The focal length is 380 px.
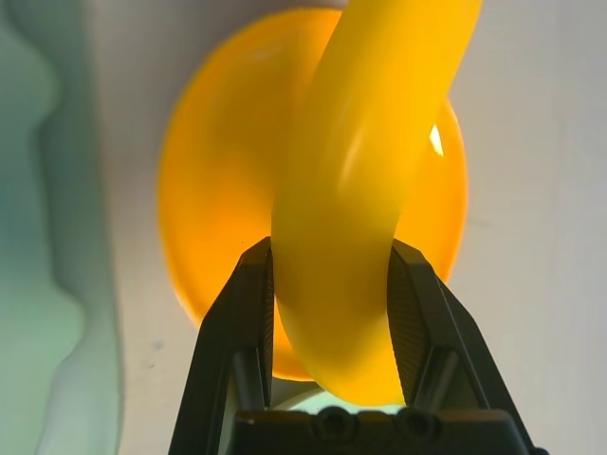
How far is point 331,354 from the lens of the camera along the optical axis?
118 millimetres

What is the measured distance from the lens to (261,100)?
0.593ft

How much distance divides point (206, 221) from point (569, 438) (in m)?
0.454

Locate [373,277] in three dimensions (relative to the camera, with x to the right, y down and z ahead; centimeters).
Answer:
(2.2, 1.5, 11.0)

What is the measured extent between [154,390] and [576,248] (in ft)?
1.238

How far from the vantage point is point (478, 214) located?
0.282m

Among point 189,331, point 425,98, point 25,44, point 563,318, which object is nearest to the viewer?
point 425,98

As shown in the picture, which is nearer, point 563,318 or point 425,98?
point 425,98

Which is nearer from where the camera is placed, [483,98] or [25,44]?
[25,44]

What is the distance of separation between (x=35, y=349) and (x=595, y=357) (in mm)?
495

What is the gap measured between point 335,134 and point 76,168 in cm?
12.2

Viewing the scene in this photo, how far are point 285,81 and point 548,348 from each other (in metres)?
0.349

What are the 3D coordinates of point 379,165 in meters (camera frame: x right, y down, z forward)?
(0.021, -0.016, 0.098)

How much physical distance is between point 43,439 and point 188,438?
0.154 meters

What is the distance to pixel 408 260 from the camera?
10.7cm

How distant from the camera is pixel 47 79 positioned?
0.150 m

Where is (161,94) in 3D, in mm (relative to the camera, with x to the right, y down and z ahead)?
(-63, -62, 172)

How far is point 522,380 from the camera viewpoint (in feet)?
1.110

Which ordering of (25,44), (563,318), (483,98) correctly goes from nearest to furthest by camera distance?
(25,44) < (483,98) < (563,318)

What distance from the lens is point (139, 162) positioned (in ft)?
0.559

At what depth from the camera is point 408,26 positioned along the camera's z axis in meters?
0.089

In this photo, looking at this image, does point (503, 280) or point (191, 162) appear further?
point (503, 280)

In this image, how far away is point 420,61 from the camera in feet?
0.302
